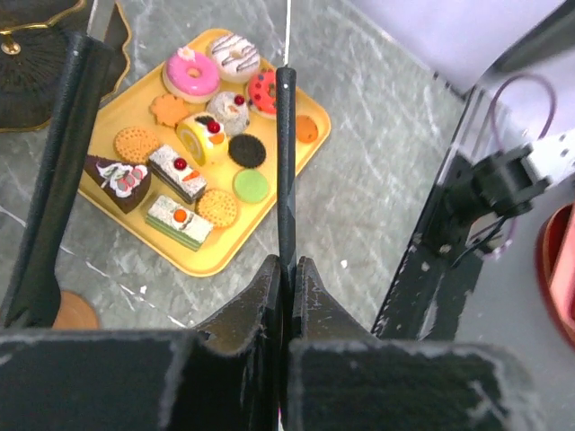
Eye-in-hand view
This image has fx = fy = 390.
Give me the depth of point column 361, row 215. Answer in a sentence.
The camera is 545 millimetres from point column 361, row 215.
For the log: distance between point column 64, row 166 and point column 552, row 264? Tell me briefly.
725 millimetres or so.
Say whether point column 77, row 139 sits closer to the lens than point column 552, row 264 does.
Yes
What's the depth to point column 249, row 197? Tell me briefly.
Close to 482 millimetres.
